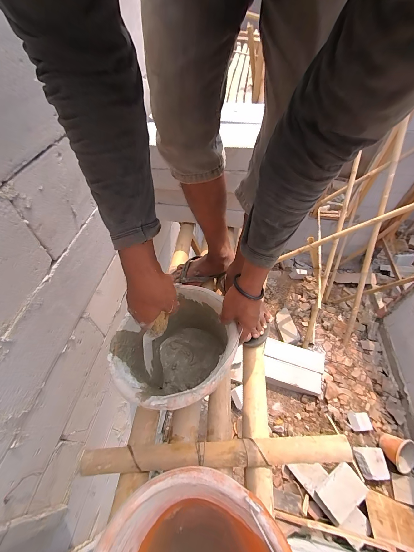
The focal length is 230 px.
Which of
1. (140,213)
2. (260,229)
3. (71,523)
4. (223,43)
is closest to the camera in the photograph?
(140,213)

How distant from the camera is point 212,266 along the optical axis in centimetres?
73.0

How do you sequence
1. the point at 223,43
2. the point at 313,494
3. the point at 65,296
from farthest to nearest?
the point at 313,494 → the point at 65,296 → the point at 223,43

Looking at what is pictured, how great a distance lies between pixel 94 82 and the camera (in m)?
0.226

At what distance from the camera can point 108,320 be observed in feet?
2.968

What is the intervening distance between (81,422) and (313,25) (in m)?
1.116

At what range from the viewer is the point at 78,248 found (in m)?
0.649

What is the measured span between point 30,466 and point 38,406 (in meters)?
0.160

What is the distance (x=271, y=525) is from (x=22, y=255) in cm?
60.4

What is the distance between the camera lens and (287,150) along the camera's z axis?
0.939 feet

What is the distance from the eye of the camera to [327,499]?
1.827 m

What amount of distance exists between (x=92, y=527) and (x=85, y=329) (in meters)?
1.018

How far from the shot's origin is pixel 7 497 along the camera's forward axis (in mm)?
539

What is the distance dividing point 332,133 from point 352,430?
111.27 inches

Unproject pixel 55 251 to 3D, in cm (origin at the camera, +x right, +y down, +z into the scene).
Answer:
(-36.6, -5.9, 56.6)

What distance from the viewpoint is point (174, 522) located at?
0.391 meters

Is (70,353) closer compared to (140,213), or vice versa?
(140,213)

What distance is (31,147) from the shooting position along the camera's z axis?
1.507ft

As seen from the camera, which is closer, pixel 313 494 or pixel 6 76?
pixel 6 76

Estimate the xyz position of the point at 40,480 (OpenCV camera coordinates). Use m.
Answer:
(-0.460, 0.568, 0.648)

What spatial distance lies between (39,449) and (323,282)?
2.669 meters

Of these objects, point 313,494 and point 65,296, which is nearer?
point 65,296

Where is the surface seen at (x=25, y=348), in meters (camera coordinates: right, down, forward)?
(-0.402, 0.161, 0.519)
